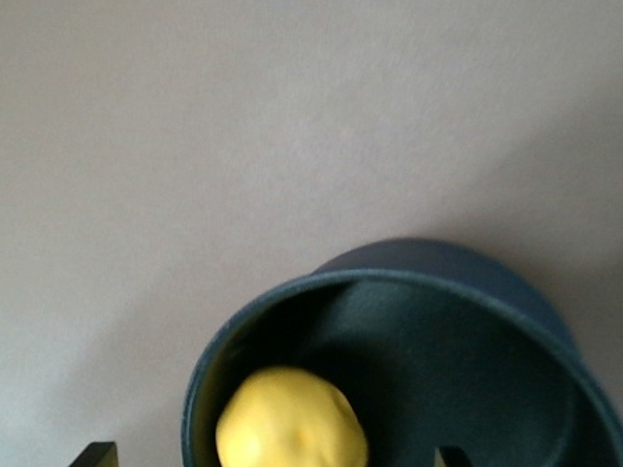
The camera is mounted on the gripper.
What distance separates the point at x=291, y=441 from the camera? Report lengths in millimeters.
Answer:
223 mm or so.
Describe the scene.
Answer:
A dark, round, open container sits on a plain greyish-beige surface, with a lumpy, rounded yellow object inside it. The tips of two dark gripper fingers show at the bottom edge of the photo. The upper part of the view is empty surface with soft shadows.
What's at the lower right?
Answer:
It's a dark, round, open container that looks like a pot or bowl.
